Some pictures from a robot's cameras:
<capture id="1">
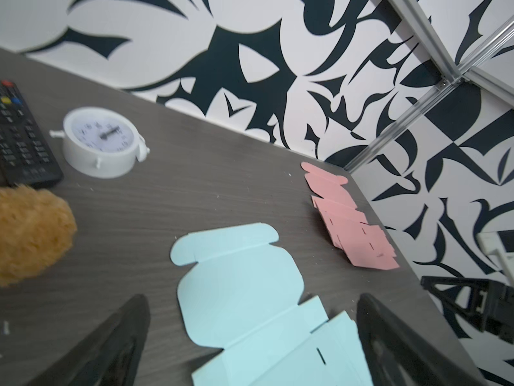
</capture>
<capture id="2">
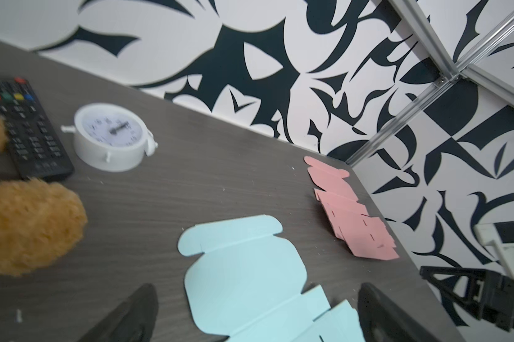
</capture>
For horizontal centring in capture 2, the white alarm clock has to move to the right.
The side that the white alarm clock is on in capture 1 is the left.
